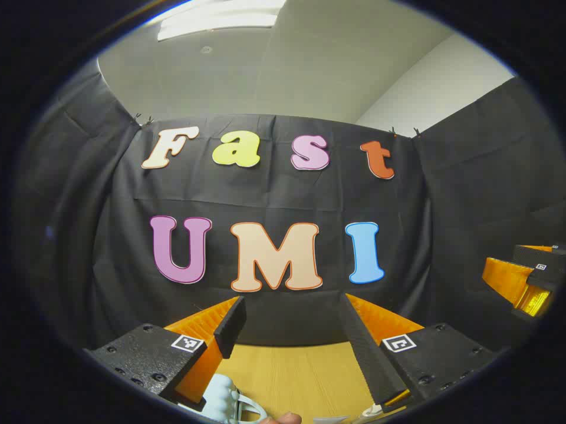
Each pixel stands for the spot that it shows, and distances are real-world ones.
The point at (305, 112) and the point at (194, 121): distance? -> 1.997 m
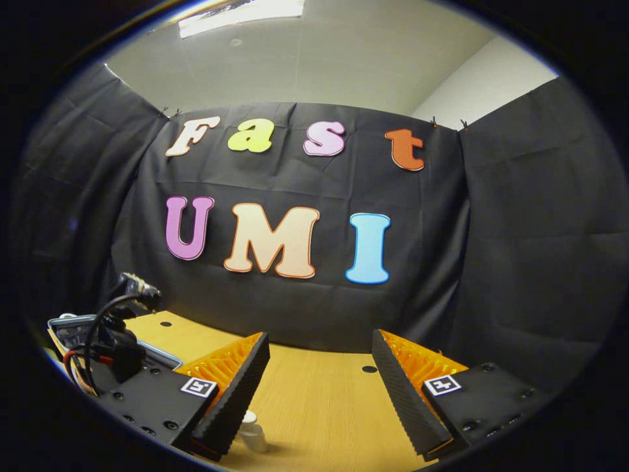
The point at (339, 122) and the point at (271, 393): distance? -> 1.316 m
